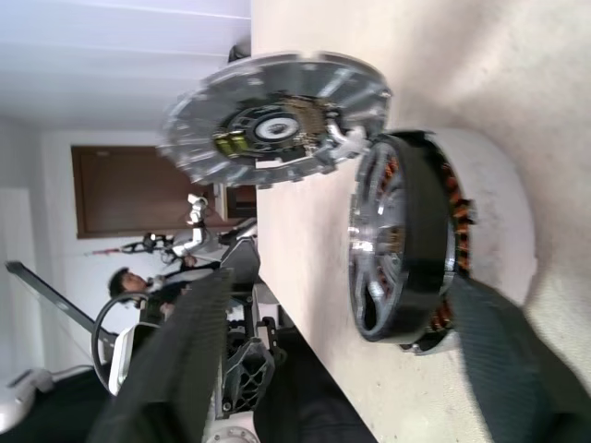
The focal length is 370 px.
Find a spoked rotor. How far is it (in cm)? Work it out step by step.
Location: (307, 114)
Opposite edges: (165, 133), (387, 107)
Size in pixels = √((387 − 165)² + (133 − 107)²) = 224 px
Real size ≈ 8.9 cm
Distance = focal length × real size ÷ size in pixels = 370 × 8.9 ÷ 224 = 14.7 cm
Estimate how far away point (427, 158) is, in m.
0.121
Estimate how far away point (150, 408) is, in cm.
5.8
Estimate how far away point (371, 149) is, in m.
0.147
